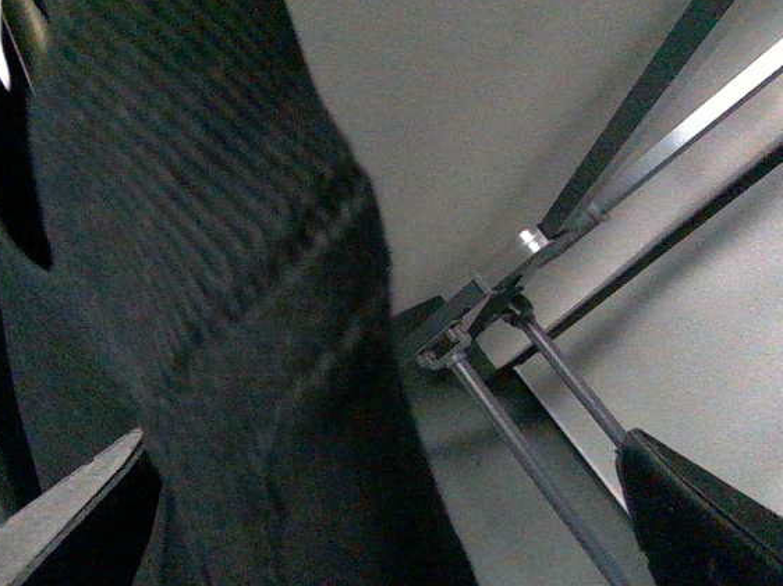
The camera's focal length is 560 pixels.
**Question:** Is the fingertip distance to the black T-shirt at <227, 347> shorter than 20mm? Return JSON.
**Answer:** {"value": false}

